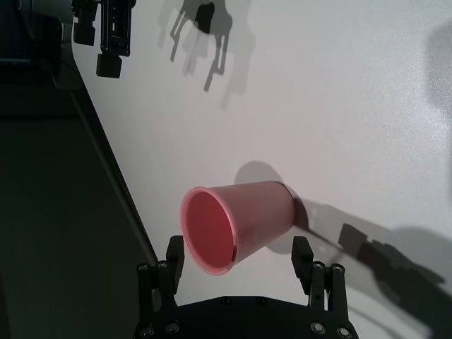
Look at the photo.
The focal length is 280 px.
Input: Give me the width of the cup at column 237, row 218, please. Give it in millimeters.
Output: Something like 55 mm.
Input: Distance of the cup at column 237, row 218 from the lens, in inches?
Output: It's 7.3 in away.
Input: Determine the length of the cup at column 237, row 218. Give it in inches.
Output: Roughly 3.7 in at its longest.
